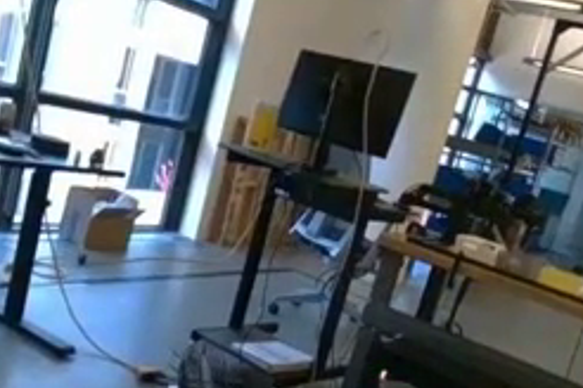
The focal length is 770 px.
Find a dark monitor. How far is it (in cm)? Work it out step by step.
Pixel: (328, 100)
Edges: (285, 93), (395, 130)
Size in the image = sqrt((395 - 285)^2 + (130 - 93)^2) = 116 px
True size: about 50.3 cm
Depth = focal length * true size / size in the image = 770 * 50.3 / 116 = 333.9 cm
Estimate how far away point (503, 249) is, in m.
3.15
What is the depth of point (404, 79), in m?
3.09
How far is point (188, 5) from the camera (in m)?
4.98
